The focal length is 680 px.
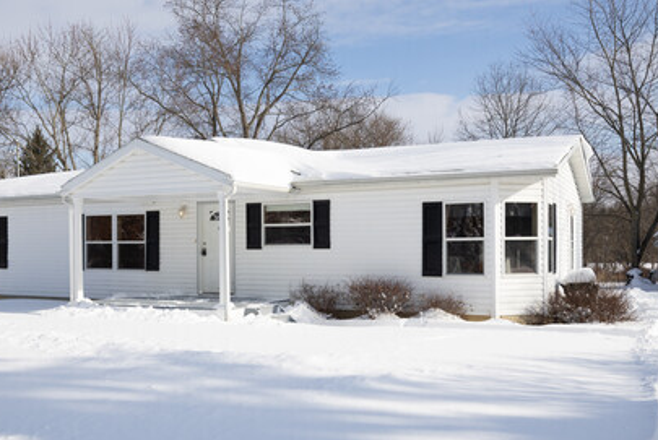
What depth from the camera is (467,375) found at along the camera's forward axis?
727cm

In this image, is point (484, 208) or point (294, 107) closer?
point (484, 208)

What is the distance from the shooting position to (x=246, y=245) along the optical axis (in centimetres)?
1501

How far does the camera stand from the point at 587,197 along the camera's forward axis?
19.5m

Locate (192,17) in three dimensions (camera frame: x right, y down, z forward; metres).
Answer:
(-6.16, -9.18, 30.48)

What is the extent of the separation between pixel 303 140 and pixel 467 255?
2049 centimetres

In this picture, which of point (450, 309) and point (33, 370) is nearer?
point (33, 370)

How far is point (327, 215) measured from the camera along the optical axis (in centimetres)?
1413

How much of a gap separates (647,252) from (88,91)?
105ft

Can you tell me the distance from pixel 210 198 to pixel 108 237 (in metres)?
3.24

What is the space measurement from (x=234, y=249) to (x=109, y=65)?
21026mm

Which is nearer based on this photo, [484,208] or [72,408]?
[72,408]

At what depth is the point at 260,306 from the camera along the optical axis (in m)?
13.4

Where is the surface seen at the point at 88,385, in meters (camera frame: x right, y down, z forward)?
(-2.38, 1.63, 6.89)

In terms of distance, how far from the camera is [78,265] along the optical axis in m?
15.1

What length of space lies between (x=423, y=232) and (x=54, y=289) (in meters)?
9.76

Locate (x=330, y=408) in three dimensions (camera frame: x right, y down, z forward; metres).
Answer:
(0.02, 1.61, 5.95)

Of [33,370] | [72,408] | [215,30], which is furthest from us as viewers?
[215,30]

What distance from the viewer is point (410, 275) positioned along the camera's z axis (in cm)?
1350

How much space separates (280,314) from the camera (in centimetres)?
1338

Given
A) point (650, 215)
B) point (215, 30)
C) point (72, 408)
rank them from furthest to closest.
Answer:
1. point (650, 215)
2. point (215, 30)
3. point (72, 408)

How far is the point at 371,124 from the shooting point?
35637mm

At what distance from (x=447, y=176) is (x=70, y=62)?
25.3m
